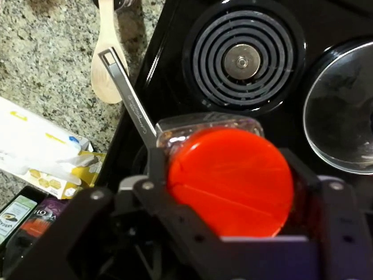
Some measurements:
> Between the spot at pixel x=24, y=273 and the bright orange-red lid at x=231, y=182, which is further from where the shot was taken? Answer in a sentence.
It would be the bright orange-red lid at x=231, y=182.
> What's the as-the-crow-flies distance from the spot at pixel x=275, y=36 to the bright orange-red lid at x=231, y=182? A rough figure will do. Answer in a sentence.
I'd say 0.40 meters.
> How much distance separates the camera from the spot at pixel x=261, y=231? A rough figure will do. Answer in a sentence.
I'd say 0.14 meters.
